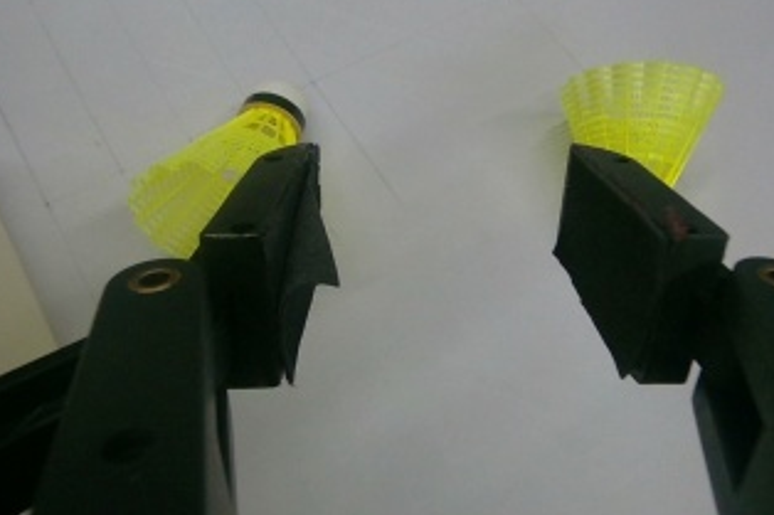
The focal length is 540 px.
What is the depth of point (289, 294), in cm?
8.7
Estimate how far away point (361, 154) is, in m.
0.238
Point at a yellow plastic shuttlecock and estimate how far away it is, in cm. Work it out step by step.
Position in the image: (642, 104)
Opposite edges: (576, 76), (701, 134)
Size in the image = √((701 − 576)² + (134 − 76)²) = 138 px
Real size ≈ 5.4 cm
Distance from the camera = focal length × real size / size in the image = 540 × 5.4 / 138 = 21.1 cm
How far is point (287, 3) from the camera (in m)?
0.265
